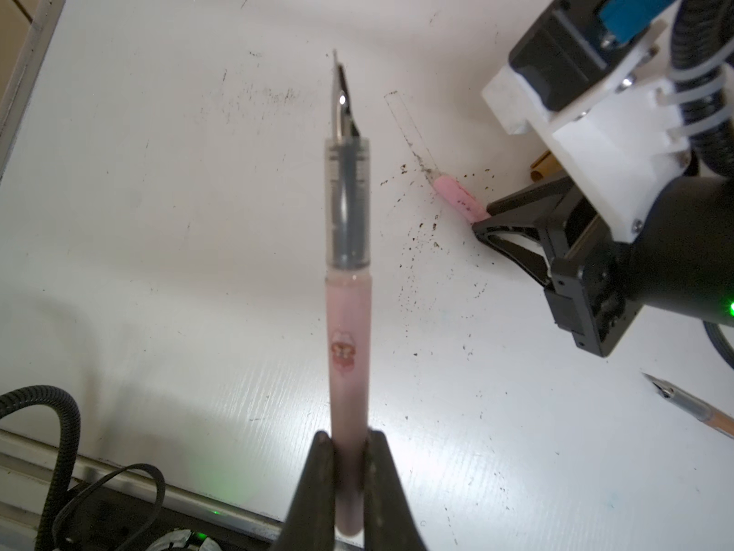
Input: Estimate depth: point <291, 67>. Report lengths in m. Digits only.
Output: 0.251
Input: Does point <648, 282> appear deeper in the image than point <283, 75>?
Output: No
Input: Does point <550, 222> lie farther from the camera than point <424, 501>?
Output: No
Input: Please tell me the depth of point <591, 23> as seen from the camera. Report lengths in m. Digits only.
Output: 0.114
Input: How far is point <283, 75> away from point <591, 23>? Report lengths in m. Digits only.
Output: 0.214
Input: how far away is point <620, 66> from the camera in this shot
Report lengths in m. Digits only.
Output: 0.114
